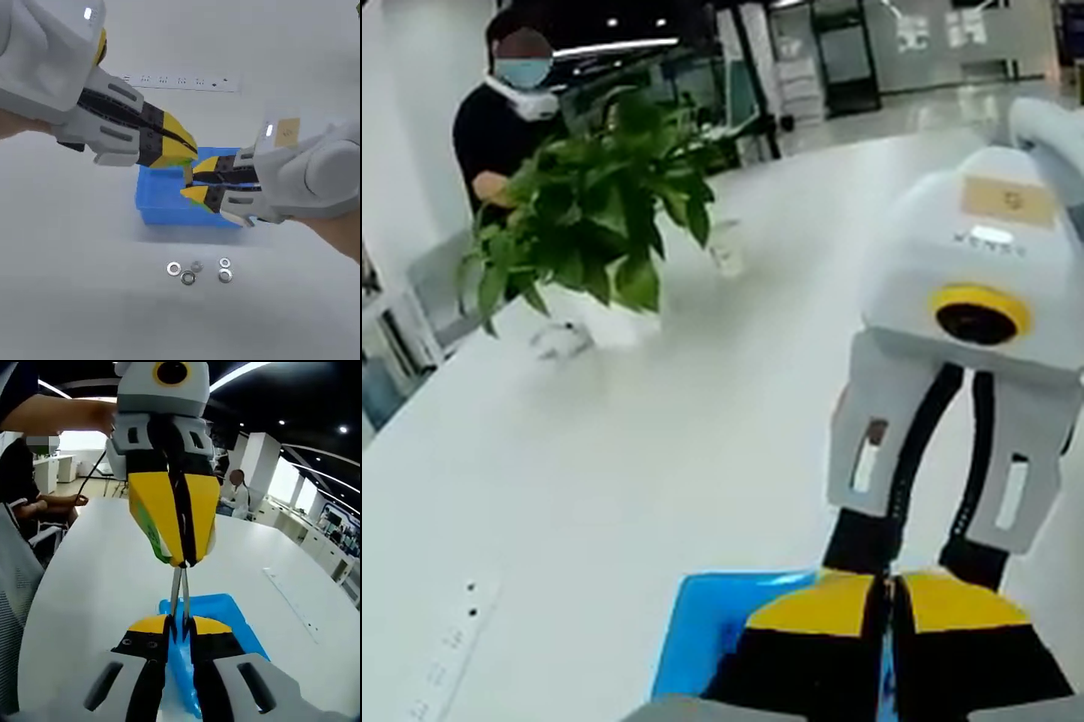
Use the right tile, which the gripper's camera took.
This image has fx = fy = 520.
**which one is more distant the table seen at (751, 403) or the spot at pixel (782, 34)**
spot at pixel (782, 34)

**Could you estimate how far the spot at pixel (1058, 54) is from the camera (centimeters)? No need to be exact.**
421

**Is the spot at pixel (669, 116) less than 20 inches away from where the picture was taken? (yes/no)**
No.

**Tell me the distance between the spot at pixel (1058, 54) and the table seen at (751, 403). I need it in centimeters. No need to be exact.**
627

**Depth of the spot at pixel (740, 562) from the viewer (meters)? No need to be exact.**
0.36

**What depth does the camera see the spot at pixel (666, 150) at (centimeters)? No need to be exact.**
62

